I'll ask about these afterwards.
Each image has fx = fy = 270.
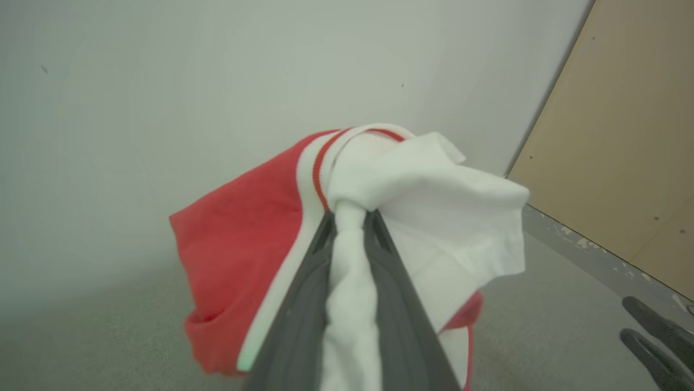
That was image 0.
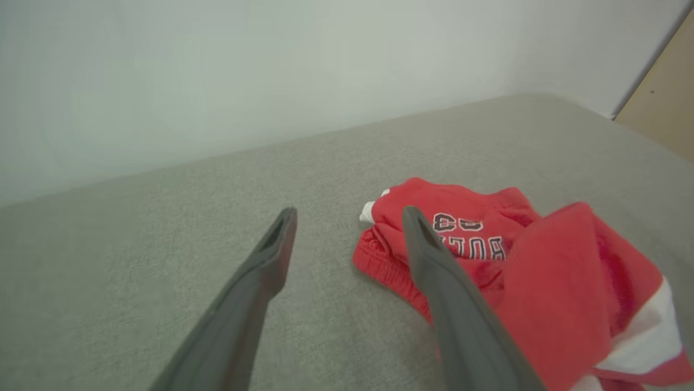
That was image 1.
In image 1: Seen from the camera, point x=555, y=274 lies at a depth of 126 millimetres.
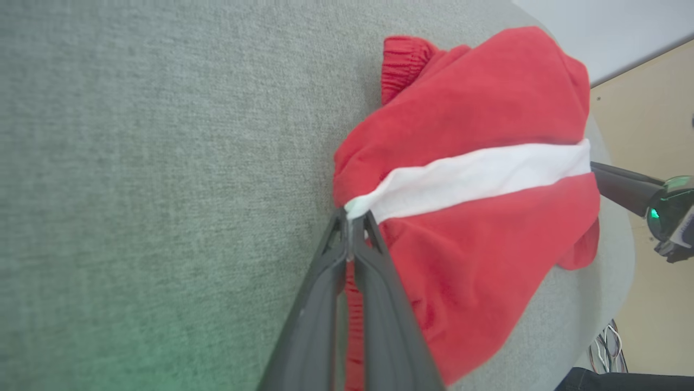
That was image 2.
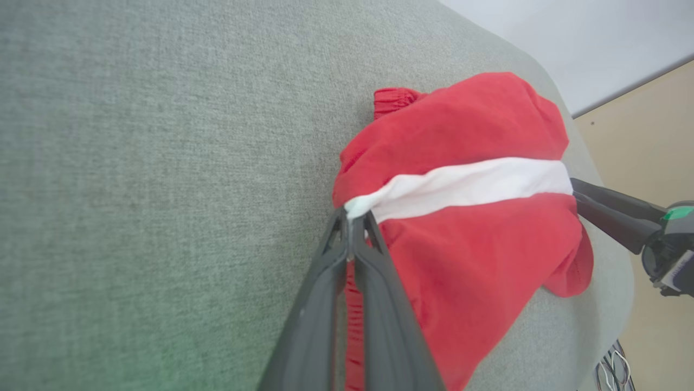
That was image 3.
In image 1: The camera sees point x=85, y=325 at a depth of 179 millimetres.
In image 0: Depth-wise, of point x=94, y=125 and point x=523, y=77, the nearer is point x=94, y=125.
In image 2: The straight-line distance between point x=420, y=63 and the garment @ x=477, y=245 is 96 millimetres.
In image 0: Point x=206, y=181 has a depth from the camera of 460 millimetres.
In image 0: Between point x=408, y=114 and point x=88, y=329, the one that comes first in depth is point x=88, y=329.
